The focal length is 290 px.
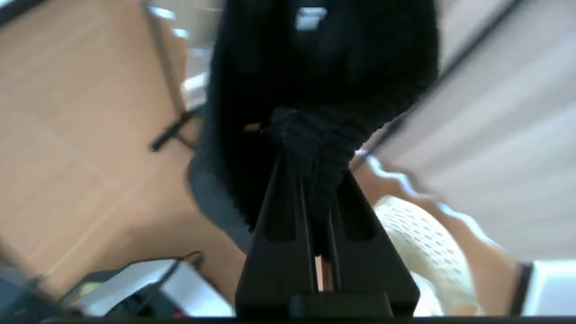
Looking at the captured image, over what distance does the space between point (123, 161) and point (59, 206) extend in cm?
29.0

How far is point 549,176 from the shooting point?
3.092ft

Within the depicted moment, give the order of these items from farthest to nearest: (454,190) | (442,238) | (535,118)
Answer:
(454,190) > (442,238) > (535,118)

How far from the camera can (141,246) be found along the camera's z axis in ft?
3.810

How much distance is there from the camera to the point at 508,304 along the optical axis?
1.304 m

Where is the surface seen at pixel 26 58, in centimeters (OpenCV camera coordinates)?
(-123.3, -49.5, 138.4)

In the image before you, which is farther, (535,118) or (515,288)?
(515,288)

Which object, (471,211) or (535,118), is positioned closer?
(535,118)

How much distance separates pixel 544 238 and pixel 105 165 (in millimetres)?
1857

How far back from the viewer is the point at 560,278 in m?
1.168

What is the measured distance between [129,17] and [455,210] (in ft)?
6.468

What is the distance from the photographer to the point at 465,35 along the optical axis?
765mm

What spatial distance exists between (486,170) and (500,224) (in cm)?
36.9

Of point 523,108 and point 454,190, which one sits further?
point 454,190

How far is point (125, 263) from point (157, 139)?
531mm

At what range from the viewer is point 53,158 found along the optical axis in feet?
4.032

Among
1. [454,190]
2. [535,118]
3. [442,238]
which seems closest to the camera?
[535,118]

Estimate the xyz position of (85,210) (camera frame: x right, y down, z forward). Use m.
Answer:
(-0.808, 0.192, 1.173)

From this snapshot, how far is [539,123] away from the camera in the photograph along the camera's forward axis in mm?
820

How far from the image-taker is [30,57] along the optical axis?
139.1cm

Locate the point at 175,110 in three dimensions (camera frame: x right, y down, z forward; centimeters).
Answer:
(-52.8, -25.3, 141.4)

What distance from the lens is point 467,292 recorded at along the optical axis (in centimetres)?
95.8

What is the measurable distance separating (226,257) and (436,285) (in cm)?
81.7
